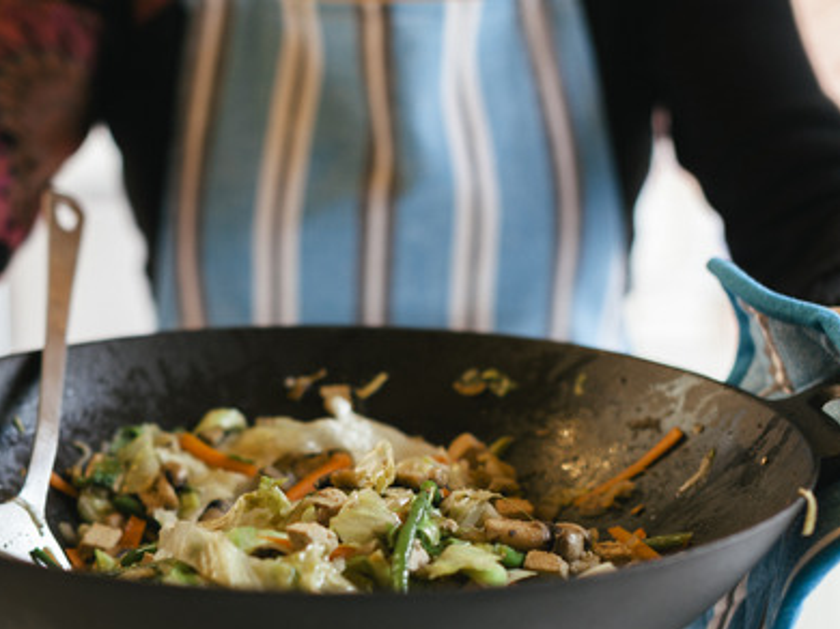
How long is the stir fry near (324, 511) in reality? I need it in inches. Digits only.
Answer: 9.8
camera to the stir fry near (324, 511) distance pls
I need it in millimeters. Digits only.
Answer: 664
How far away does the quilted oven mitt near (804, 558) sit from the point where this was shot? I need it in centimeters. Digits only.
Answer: 62.3
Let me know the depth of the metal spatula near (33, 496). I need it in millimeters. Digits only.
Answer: 700
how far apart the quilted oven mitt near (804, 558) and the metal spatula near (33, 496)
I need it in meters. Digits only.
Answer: 0.299
